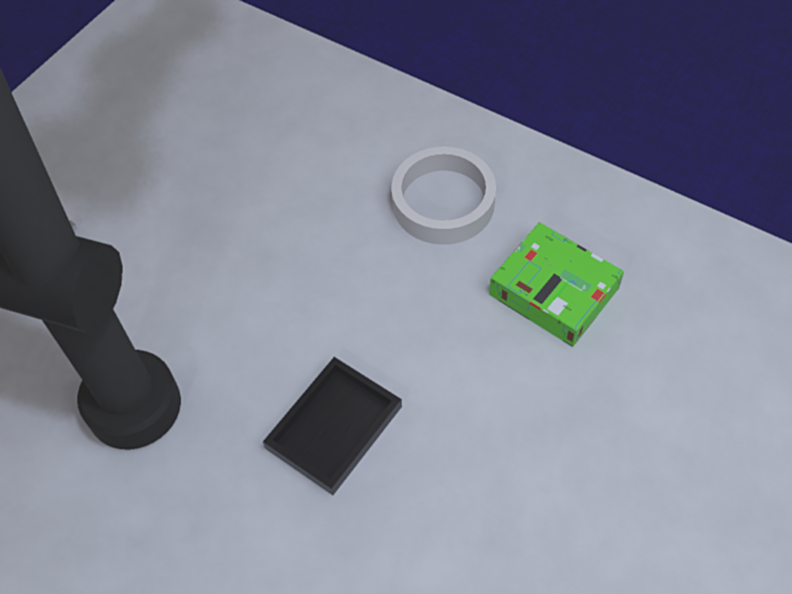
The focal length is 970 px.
To grasp the box, the gripper must open about 9 centimetres.
Of the roll of tape and the tray, the one nearer the lens is the tray.
The breadth of the roll of tape is about 9 centimetres.
The real width of the tray is roughly 9 centimetres.
The depth of the box is 81 centimetres.
